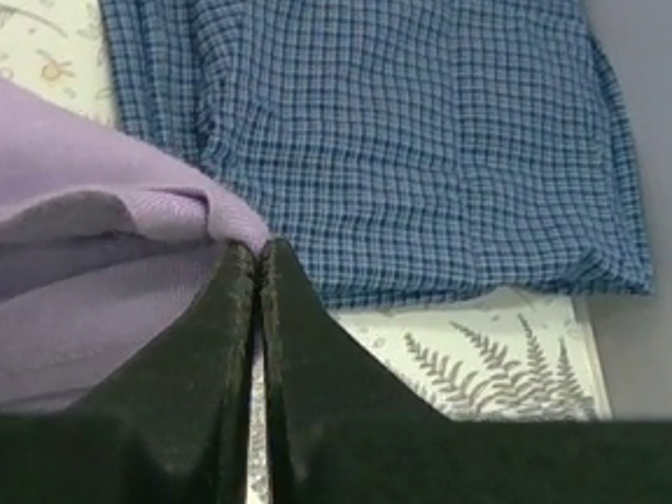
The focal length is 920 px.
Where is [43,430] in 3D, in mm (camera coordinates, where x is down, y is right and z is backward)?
(7, -11, -35)

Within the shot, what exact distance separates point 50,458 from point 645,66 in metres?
0.558

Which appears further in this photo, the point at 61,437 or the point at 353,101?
the point at 353,101

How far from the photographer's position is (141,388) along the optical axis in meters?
0.087

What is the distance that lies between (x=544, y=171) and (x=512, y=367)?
0.363 ft

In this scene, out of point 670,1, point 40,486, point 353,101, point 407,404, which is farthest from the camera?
point 670,1

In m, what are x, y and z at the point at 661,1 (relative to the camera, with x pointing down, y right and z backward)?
(-0.146, 0.188, -0.531)

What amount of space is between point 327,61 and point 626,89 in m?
0.192

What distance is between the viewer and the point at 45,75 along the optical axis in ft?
1.483

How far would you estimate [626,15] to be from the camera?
0.556 m

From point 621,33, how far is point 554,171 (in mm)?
107

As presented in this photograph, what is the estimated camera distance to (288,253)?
0.454 feet

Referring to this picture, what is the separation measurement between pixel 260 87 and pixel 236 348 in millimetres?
382

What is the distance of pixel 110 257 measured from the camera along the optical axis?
176 mm

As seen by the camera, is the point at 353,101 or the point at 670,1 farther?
the point at 670,1

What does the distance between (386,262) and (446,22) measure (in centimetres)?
16.2

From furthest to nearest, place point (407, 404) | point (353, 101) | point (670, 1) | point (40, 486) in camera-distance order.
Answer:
point (670, 1)
point (353, 101)
point (407, 404)
point (40, 486)

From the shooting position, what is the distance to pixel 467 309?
50.9 centimetres

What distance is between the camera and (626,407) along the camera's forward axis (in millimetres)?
541

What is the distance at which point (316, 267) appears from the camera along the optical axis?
449 millimetres

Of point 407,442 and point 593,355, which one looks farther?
point 593,355

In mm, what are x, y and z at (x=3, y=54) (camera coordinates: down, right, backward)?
(-99, -168, -445)

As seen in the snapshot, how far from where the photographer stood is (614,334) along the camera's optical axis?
0.547 m
